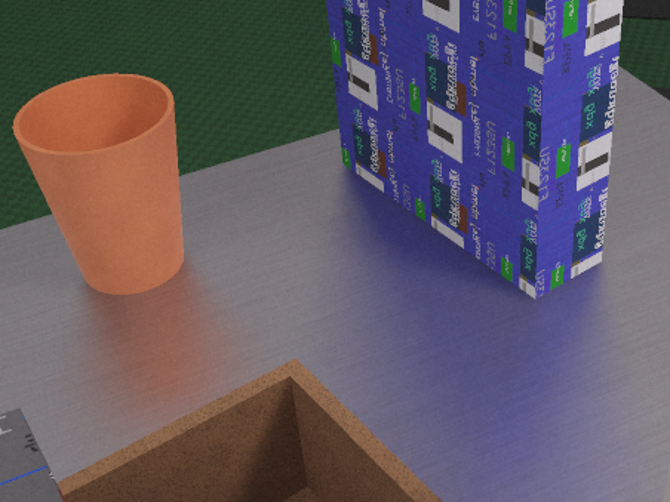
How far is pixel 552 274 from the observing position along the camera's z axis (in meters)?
0.60

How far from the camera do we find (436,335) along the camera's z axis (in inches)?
23.01

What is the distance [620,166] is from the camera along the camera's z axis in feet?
2.29

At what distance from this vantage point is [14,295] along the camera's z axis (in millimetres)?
647

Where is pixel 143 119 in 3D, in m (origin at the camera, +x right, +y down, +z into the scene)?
(-0.112, -0.077, 0.640)

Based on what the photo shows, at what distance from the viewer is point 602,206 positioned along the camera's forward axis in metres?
0.60

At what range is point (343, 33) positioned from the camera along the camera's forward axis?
25.90 inches

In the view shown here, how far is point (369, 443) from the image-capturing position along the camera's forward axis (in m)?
0.43

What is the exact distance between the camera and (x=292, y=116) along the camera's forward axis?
7.815 ft

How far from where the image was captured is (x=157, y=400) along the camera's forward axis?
564 millimetres
